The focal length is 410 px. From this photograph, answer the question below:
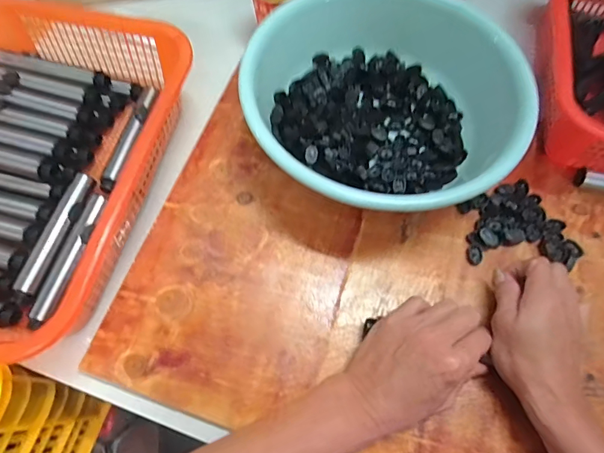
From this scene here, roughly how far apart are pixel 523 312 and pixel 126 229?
0.396 m

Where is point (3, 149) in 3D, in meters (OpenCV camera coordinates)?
(-0.335, -0.087, 0.446)

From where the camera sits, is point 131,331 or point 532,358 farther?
point 131,331

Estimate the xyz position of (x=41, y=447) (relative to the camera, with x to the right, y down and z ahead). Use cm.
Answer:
(-30.8, 26.1, 48.1)

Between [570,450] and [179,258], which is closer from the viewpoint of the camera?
[570,450]

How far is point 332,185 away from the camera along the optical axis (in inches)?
14.89

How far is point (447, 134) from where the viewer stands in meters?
0.498

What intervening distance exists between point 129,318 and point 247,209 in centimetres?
16.8

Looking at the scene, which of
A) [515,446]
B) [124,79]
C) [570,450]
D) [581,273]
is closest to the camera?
[570,450]

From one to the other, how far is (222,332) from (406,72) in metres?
0.395

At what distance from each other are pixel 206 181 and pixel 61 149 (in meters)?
0.167

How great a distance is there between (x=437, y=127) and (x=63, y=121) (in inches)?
17.56

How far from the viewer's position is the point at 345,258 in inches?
17.81

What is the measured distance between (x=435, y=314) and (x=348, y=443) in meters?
0.130

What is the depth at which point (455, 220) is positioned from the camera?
18.58 inches

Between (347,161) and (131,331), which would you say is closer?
(131,331)

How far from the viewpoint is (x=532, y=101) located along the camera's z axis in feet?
1.381

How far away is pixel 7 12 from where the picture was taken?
49.1 centimetres

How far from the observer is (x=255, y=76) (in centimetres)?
43.6

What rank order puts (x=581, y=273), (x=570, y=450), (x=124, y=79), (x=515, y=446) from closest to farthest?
(x=570, y=450)
(x=515, y=446)
(x=581, y=273)
(x=124, y=79)

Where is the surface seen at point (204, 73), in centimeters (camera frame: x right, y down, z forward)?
(-13.9, -21.8, 57.4)

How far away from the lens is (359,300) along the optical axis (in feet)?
1.432

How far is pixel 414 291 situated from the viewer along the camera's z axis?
437mm
